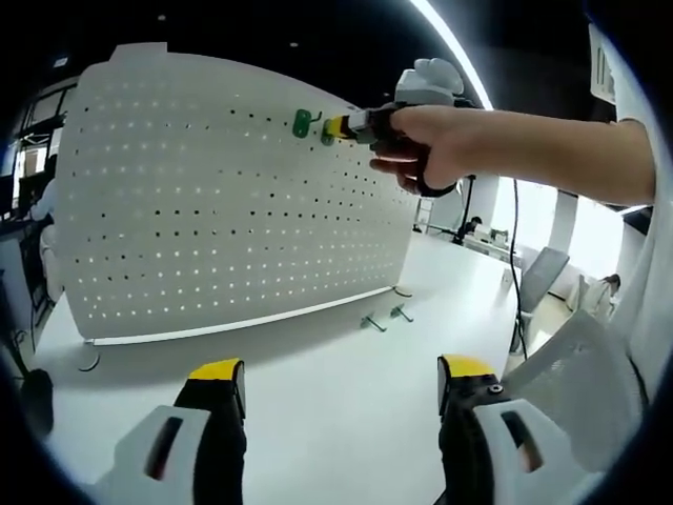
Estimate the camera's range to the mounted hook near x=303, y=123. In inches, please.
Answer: Around 10.9 inches.
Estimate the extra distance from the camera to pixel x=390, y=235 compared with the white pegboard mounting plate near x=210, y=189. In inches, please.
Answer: Around 11.0 inches deeper.
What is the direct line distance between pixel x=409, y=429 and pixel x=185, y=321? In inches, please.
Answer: Around 12.8 inches.
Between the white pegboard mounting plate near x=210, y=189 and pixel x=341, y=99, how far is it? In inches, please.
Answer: It comes to 142.7 inches.
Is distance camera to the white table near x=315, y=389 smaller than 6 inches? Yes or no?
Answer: no
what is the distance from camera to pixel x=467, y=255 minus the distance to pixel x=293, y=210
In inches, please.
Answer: by 43.3 inches
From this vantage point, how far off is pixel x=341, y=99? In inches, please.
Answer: 114.5 inches, roughly.
